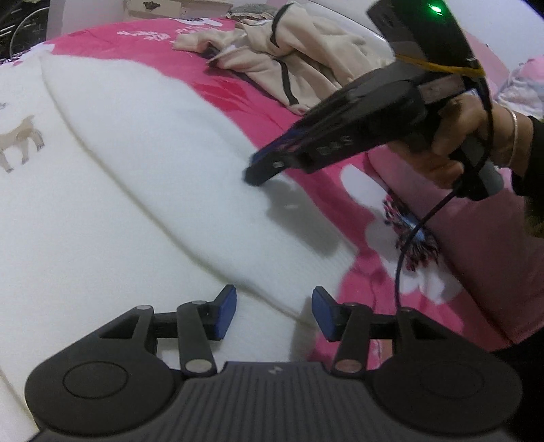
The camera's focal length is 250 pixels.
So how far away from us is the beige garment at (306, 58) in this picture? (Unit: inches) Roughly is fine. 14 in
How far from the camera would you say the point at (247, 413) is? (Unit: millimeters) 45 mm
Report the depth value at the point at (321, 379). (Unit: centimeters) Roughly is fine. 6 cm
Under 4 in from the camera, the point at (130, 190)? No
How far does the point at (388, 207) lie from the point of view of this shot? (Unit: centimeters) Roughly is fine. 32 cm
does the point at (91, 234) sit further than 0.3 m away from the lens No
